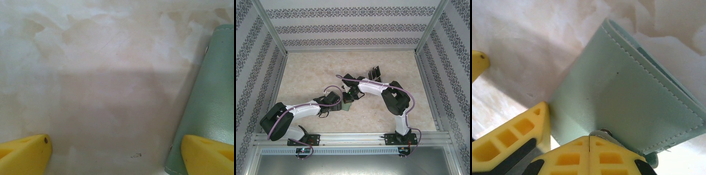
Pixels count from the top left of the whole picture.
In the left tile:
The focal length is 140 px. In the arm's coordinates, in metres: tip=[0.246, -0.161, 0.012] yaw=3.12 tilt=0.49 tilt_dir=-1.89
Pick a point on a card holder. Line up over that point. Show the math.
Card holder: at (215, 98)
Spot straight below the gripper: (114, 139)
Offset right in the picture ≈ 0.061 m
Offset up in the picture ≈ 0.028 m
Picture right, in the arm's axes = (cos(yaw), sin(yaw)) = (cos(3.12), sin(3.12)) = (-1.000, 0.022)
Picture up, in the arm's axes = (-sin(yaw), cos(yaw)) = (-0.022, -1.000)
Move = offset right * picture right + offset up * picture up = 0.061 * (-1.000, 0.022) + 0.028 * (-0.022, -1.000) = (-0.062, -0.027) m
Target = tip + move = (0.246, -0.161) + (-0.062, -0.027) = (0.184, -0.188) m
Distance to move = sqrt((-0.062)^2 + (-0.027)^2) = 0.068 m
Already lined up (within 0.02 m)? 0.068 >= 0.02, so no
